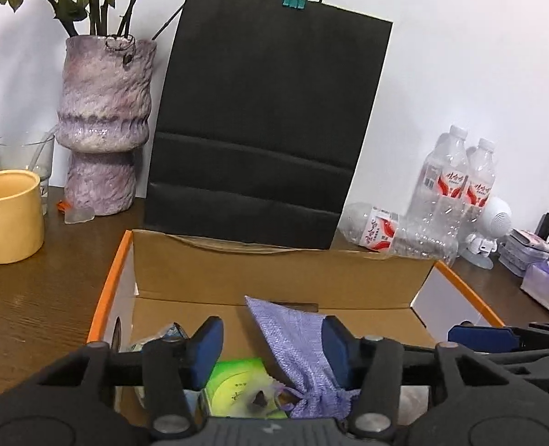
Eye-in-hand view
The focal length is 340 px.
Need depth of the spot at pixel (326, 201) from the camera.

about 17.6 inches

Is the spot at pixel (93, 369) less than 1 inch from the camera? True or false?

false

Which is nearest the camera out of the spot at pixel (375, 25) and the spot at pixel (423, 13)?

the spot at pixel (375, 25)

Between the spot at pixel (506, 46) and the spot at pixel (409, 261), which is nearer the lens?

the spot at pixel (409, 261)

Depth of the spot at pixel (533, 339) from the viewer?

about 6.7 inches

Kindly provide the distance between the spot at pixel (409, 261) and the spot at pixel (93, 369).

about 13.4 inches

